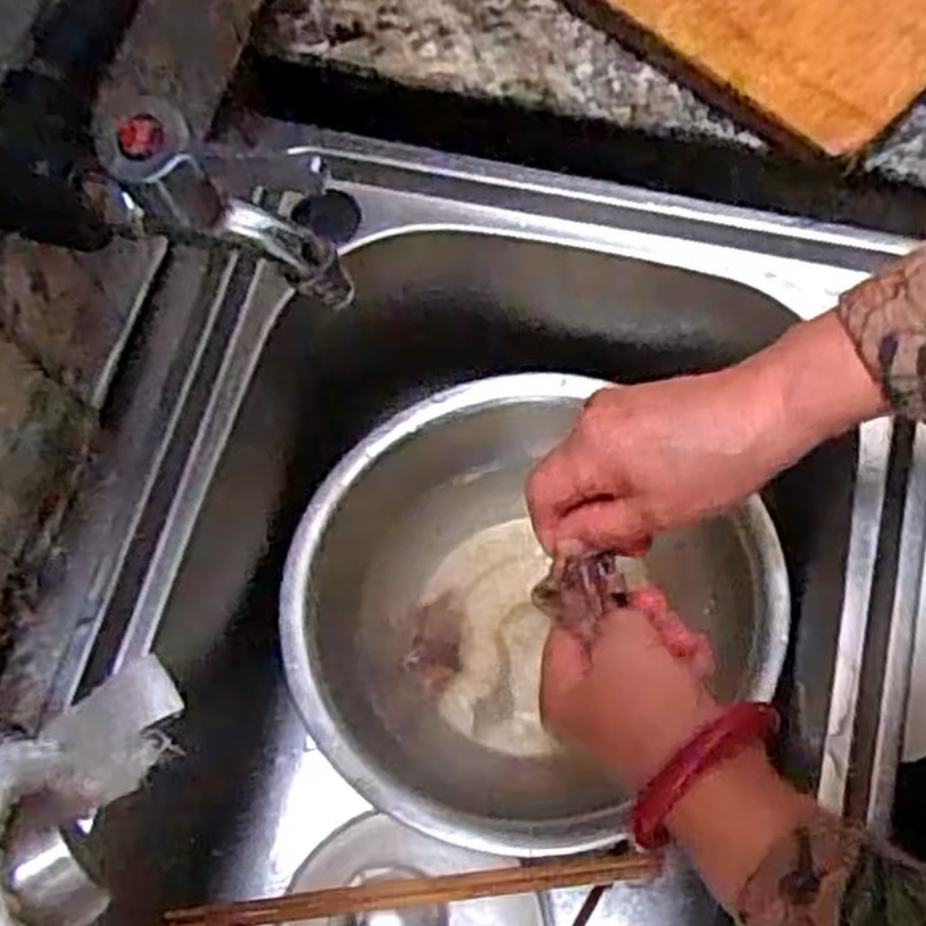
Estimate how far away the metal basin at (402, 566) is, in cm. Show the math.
Opposite edges: (280, 614), (789, 614)
Actual size ≈ 30.6 cm
Apparent size = 789 - 280 = 509 px
Focal length ≈ 990 px
Depth = focal length * actual size / apparent size = 990 * 30.6 / 509 = 59.5 cm
